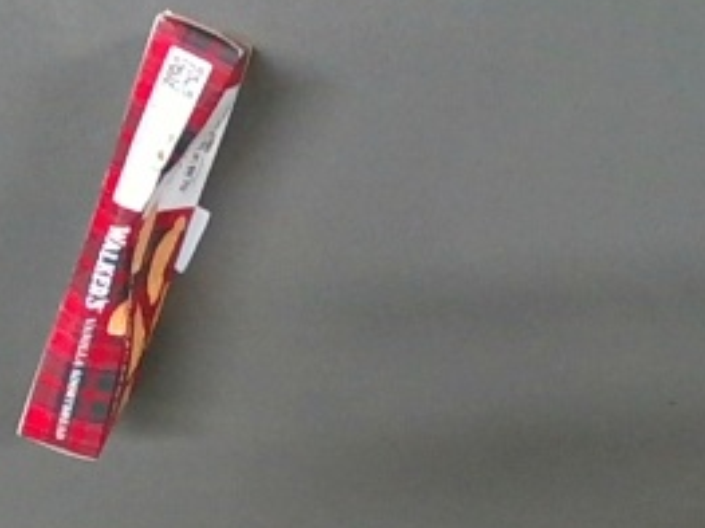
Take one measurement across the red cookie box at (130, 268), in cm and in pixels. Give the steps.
Real size ≈ 20.4 cm
Edges: (67, 455), (211, 31)
Size in pixels = √((211 - 67)² + (455 - 31)²) = 448 px
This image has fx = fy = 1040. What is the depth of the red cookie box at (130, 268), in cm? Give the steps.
Distance = focal length × real size / size in pixels = 1040 × 20.4 / 448 = 47.4 cm
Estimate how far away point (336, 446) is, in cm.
60.6
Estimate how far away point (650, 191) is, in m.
0.557
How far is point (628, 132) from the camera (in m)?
0.549
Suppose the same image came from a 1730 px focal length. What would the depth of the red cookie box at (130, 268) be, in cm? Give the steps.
Distance = focal length × real size / size in pixels = 1730 × 20.4 / 448 = 78.8 cm
